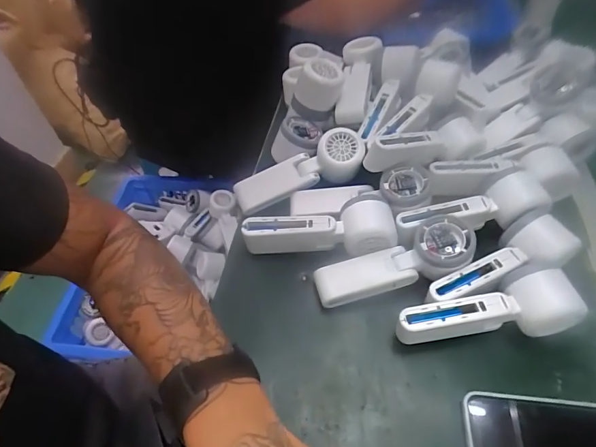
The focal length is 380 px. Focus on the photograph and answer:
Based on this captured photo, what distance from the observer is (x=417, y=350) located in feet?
1.217

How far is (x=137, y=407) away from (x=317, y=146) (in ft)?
1.247

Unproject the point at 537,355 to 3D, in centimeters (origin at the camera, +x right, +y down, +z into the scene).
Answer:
(22.4, 12.3, 35.8)

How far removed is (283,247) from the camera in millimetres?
434

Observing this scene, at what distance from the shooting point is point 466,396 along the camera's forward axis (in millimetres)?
337

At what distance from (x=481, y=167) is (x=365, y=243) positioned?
175 mm

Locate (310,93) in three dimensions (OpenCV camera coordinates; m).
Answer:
(0.016, -0.161, 0.470)

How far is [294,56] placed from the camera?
573 millimetres

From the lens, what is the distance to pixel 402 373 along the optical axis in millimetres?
361

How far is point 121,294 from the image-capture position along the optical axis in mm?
310

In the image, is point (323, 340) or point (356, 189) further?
point (356, 189)

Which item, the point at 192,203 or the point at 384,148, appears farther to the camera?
the point at 192,203

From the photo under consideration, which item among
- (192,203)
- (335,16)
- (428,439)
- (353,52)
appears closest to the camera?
(428,439)

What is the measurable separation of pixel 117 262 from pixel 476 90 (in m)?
0.519

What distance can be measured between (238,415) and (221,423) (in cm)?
1.2

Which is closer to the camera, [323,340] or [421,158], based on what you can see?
[323,340]

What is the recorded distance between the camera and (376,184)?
46.1 centimetres

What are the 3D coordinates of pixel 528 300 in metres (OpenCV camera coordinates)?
(0.215, 0.072, 0.356)

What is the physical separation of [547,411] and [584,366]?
0.063 meters

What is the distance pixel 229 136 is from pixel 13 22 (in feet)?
2.745

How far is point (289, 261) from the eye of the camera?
1.425 ft

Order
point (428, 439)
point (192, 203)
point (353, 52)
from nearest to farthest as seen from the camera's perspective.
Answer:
point (428, 439) < point (353, 52) < point (192, 203)

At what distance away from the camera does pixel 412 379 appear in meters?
0.356
